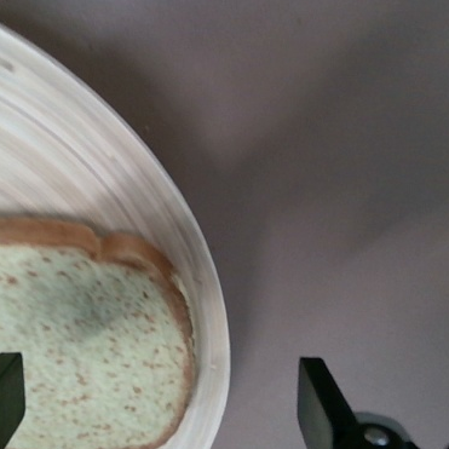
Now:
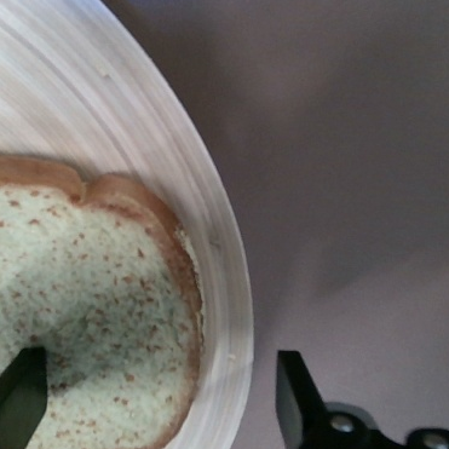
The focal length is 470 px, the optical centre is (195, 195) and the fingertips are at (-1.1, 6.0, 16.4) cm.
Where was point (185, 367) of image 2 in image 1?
[181, 380]
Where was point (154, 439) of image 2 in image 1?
[157, 437]
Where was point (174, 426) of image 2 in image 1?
[173, 426]
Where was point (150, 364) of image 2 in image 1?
[153, 378]
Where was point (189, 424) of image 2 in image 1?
[184, 423]
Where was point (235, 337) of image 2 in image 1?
[215, 351]
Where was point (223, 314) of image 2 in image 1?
[206, 334]
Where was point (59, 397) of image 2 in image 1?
[80, 407]
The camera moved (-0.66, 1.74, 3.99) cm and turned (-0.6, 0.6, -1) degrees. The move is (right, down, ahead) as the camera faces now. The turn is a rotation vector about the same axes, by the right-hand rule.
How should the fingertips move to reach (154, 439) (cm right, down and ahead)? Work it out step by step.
Match in image 1: (157, 437)
Lens distortion: small
Corrected for the turn = (157, 437) rotated by (0.6, -0.6, 1) degrees = (148, 430)
Disparity in y = 430 - 439 = -9 px, too small to triangulate
Depth ≈ 15.7 cm
Right of the camera = (x - centre x) · depth / focal length = (154 - 195) · 15.7 / 470 = -1.4 cm
Down from the camera = (y - centre y) · depth / focal length = (439 - 195) · 15.7 / 470 = 8.2 cm
Offset = (right, down, depth) - fingertips = (-1.4, 8.2, 15.7) - (-1.1, 6.0, 16.4) = (-0.3, 2.2, -0.7) cm
Between the fingers? no
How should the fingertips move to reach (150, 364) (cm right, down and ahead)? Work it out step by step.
Match in image 1: (153, 378)
Lens distortion: small
Corrected for the turn = (153, 378) rotated by (0.6, -0.6, 1) degrees = (145, 372)
Disparity in y = 372 - 364 = 8 px, too small to triangulate
Depth ≈ 14.5 cm
Right of the camera = (x - centre x) · depth / focal length = (150 - 195) · 14.5 / 470 = -1.4 cm
Down from the camera = (y - centre y) · depth / focal length = (364 - 195) · 14.5 / 470 = 5.2 cm
Offset = (right, down, depth) - fingertips = (-1.4, 5.2, 14.5) - (-1.1, 6.0, 16.4) = (-0.3, -0.8, -1.9) cm
Between the fingers? yes
